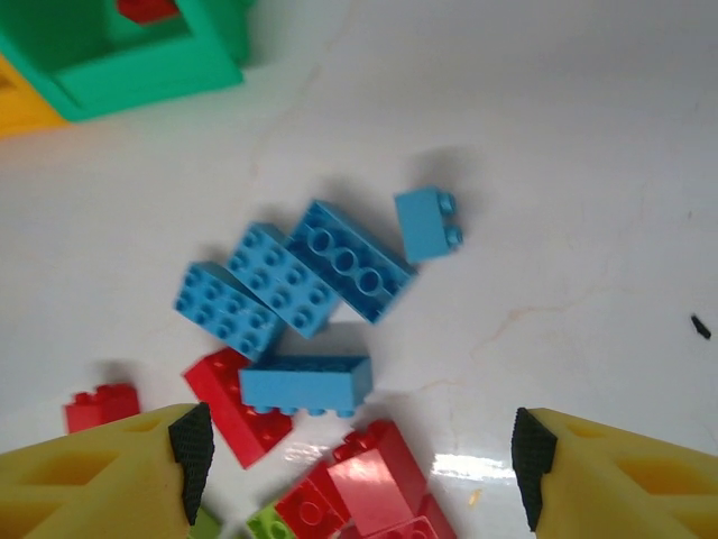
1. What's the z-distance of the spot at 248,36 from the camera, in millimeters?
251 millimeters
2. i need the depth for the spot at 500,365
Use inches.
8.6 inches
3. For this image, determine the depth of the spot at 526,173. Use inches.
8.2 inches
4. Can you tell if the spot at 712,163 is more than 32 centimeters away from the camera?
nope
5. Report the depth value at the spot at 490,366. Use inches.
8.7 inches
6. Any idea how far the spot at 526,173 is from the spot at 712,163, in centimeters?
7.4 centimeters
